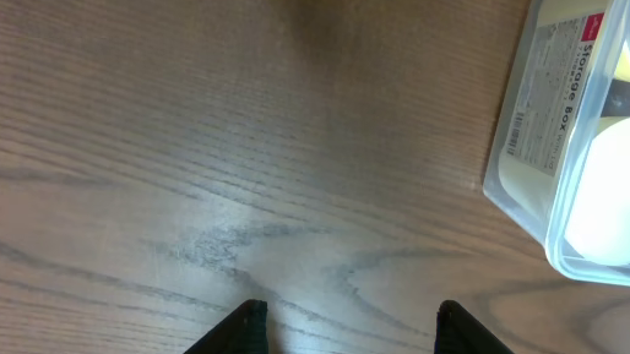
Q: What's the camera depth reading for the surface at (304, 174)?
A: 265 mm
Q: Estimate the distance from the camera to the surface at (615, 224).
A: 189 mm
Q: Where along the depth axis is the surface at (281, 31), counting from the camera?
A: 242 mm
Q: Find out if the surface at (71, 151) is farther than 110 mm from the camera
A: yes
Q: What's the distance to the surface at (18, 64) from the camera position?
A: 237 mm
Q: For this image, determine the depth of the surface at (167, 173).
A: 259 mm
Q: Where along the depth axis is the surface at (470, 21), counting from the camera?
A: 247 mm
